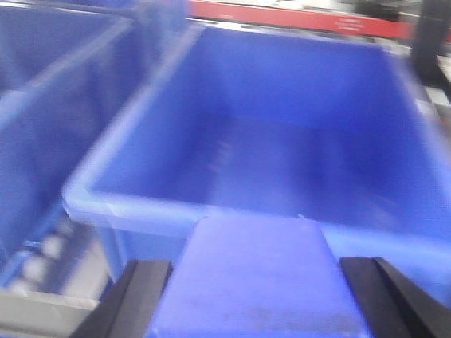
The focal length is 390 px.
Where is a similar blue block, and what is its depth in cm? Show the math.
Location: (259, 295)
Endpoints: (162, 298), (353, 298)
Span in the image = 353 - 162 = 191 px
Physical span ≈ 3.8 cm
Depth = focal length × physical span / span in the image = 390 × 3.8 / 191 = 7.8 cm
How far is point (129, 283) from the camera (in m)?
0.095
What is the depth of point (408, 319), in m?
0.082
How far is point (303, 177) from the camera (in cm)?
65.6
